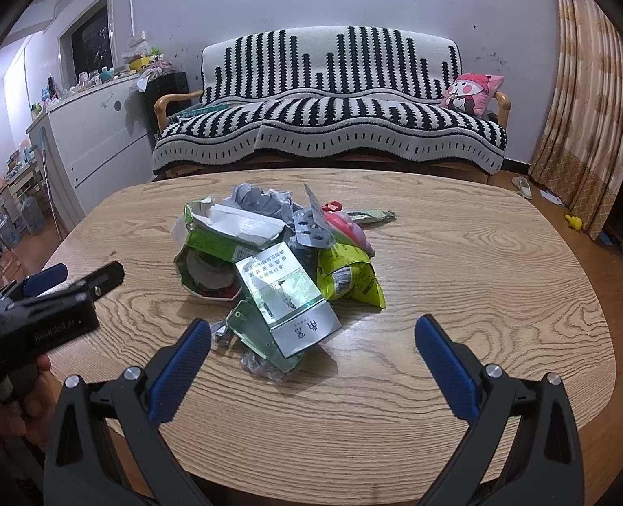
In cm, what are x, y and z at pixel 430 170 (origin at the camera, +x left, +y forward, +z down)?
(-49.2, 90.8, -33.9)

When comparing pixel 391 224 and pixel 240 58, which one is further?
pixel 240 58

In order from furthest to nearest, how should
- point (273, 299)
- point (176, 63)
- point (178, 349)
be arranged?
1. point (176, 63)
2. point (273, 299)
3. point (178, 349)

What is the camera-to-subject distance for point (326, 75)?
1.126 metres

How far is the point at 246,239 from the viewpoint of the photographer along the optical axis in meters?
0.243

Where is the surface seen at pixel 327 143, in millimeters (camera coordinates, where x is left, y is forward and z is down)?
(-61, 891, -420)

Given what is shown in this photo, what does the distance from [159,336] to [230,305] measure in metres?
0.097

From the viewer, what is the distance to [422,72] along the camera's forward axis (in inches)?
41.06

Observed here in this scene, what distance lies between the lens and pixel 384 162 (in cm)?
93.1

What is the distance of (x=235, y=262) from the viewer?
0.246 metres

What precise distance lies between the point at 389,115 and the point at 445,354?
3.163 ft

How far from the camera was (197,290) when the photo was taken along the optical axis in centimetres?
25.9

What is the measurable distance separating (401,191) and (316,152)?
1.903 feet

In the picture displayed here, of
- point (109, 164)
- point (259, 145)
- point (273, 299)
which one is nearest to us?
point (273, 299)

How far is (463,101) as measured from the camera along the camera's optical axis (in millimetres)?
830

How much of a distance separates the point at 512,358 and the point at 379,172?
41.6 cm

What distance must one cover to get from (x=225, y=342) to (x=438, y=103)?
150.2cm

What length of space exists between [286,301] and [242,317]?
4.7cm

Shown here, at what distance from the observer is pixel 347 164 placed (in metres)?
0.953

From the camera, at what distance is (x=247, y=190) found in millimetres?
274

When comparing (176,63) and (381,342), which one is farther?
(176,63)

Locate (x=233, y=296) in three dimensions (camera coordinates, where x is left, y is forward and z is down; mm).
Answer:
(87, 268, 49)

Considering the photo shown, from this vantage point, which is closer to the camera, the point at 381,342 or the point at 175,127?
the point at 381,342
